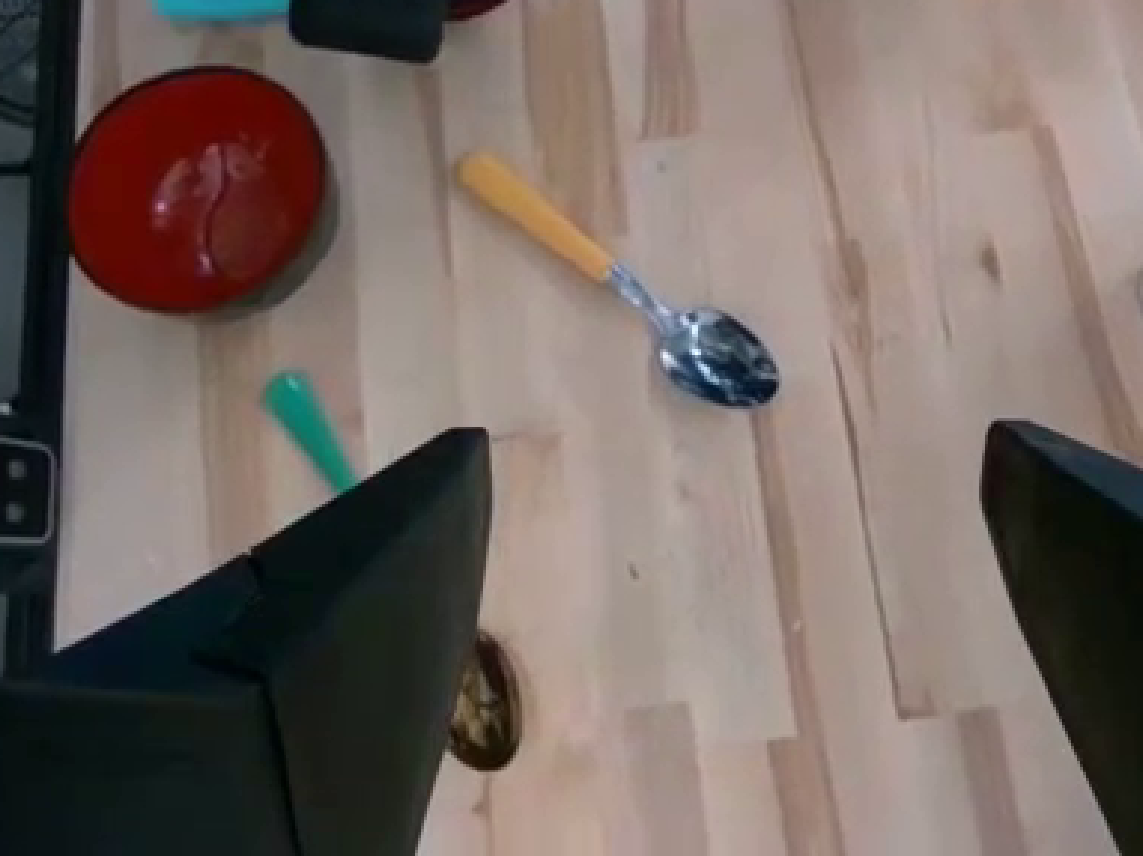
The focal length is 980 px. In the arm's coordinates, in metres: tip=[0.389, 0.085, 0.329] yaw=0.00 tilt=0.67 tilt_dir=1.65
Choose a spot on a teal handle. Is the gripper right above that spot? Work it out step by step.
Teal handle: pixel (290, 398)
Spot straight below the gripper: (734, 590)
Gap right in the picture ≈ -0.204 m
Gap up in the picture ≈ 0.084 m
Picture right, in the arm's axes = (cos(yaw), sin(yaw)) = (cos(0.00), sin(0.00)) = (1.000, 0.000)
Picture up, in the arm's axes = (-sin(yaw), cos(yaw)) = (0.000, 1.000)
Move = gap right · picture right + gap up · picture up = -0.204 · (1.000, 0.000) + 0.084 · (0.000, 1.000) = (-0.204, 0.084) m
Goal = tip + move = (0.389, 0.085) + (-0.204, 0.084) = (0.185, 0.169) m
Distance to move = √((-0.204)² + 0.084²) = 0.221 m
Lined up (within 0.02 m)? 0.221 ≥ 0.02, so no
